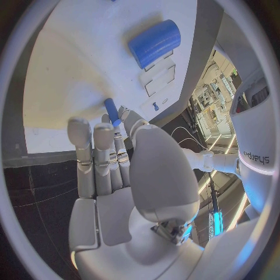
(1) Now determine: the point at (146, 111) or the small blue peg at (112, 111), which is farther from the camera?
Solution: the point at (146, 111)
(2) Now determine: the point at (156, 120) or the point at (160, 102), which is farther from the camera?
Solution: the point at (156, 120)
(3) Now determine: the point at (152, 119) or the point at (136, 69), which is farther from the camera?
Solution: the point at (152, 119)
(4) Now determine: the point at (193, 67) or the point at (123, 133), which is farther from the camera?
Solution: the point at (123, 133)
